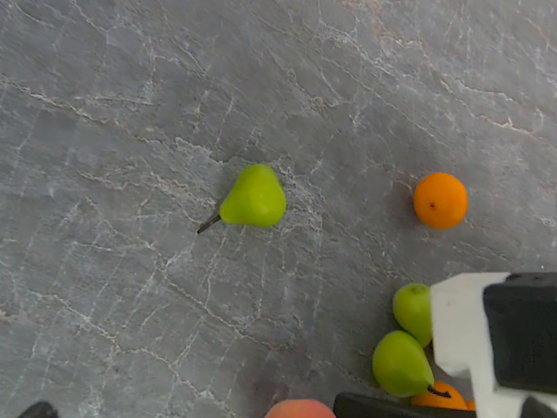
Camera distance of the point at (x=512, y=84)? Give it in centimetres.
About 37.9 centimetres.

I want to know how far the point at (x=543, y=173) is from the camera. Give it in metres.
About 0.388 metres.

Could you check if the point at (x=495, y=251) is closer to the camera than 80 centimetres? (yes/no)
Yes.

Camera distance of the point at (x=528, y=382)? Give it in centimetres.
About 15.8 centimetres.

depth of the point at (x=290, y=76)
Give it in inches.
About 11.3 inches.

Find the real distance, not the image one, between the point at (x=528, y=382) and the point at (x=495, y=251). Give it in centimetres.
About 21.6 centimetres.

